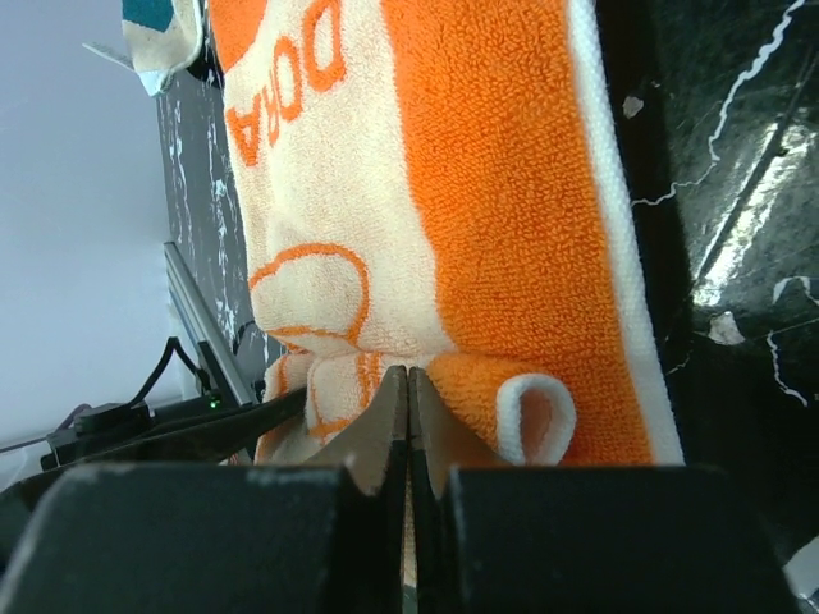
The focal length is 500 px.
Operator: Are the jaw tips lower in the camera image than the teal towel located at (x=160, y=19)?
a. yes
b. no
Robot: a.
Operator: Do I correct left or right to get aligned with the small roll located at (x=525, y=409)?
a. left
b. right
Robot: b.
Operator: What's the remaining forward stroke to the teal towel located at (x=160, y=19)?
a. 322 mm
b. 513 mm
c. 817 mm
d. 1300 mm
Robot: a.
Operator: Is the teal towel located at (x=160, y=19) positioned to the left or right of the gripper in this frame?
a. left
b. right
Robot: a.
